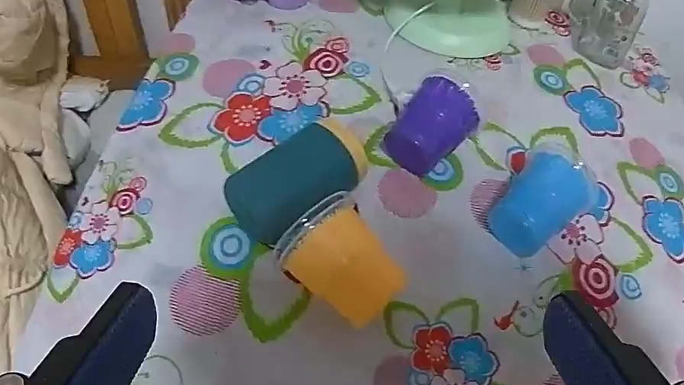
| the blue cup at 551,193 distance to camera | 35.3 cm |
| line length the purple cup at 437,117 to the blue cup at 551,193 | 11.8 cm |
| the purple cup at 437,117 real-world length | 9.0 cm |
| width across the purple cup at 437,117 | 5.9 cm |
